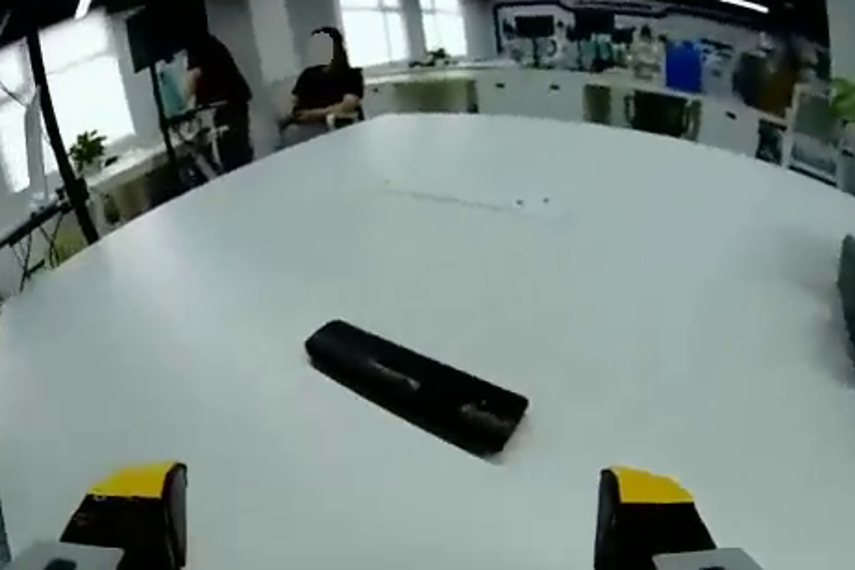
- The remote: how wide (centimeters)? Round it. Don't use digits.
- Four centimetres
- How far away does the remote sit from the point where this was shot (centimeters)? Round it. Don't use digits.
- Twenty-two centimetres
